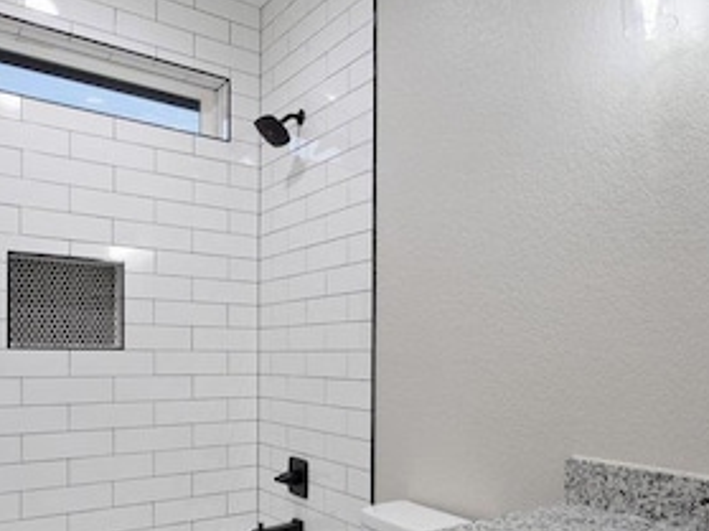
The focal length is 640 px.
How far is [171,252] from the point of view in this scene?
8.88 ft

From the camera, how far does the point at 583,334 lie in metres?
1.44

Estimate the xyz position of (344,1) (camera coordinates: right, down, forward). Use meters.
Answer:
(-0.02, -0.93, 2.48)

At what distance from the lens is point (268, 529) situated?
2.40m

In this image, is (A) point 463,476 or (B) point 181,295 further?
(B) point 181,295

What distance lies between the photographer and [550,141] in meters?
1.59

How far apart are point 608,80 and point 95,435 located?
2.14 meters

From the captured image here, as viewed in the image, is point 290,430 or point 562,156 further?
point 290,430

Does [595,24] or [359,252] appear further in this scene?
[359,252]

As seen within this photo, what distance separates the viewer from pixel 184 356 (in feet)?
8.80

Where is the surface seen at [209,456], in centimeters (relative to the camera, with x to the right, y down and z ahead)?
(-59, 81, 268)

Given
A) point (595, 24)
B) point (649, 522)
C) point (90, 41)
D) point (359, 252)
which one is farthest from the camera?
point (90, 41)

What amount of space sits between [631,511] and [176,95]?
2.43 metres

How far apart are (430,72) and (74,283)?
1524 millimetres

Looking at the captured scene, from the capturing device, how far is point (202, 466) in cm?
266

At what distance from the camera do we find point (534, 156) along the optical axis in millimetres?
1628

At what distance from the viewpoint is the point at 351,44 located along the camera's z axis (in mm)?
2409

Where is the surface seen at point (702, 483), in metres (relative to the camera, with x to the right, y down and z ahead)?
(0.68, 0.42, 1.14)

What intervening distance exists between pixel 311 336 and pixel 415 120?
0.92 meters

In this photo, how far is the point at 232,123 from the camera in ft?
9.59

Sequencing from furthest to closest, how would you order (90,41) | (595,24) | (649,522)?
(90,41) → (595,24) → (649,522)

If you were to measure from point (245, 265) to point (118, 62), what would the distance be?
92 centimetres

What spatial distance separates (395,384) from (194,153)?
1.38m
